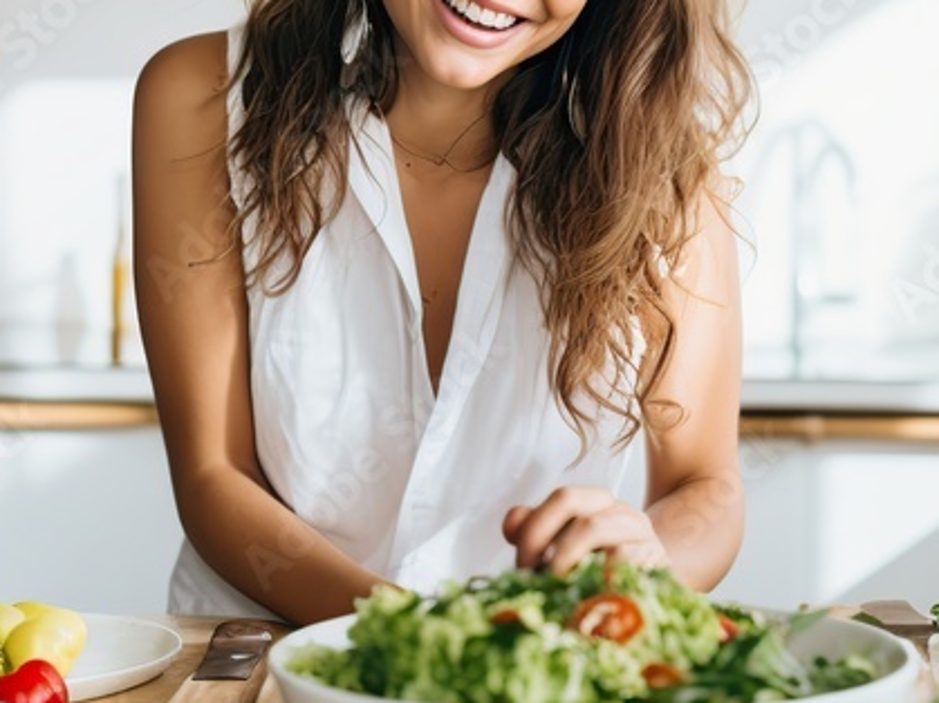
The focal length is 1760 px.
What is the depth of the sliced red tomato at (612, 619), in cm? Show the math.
Edges: (573, 619), (645, 619)
True span ≈ 3.5 cm
Span in pixels = 645 − 573 = 72 px
Depth = focal length × true span / span in pixels = 1760 × 3.5 / 72 = 85.6 cm
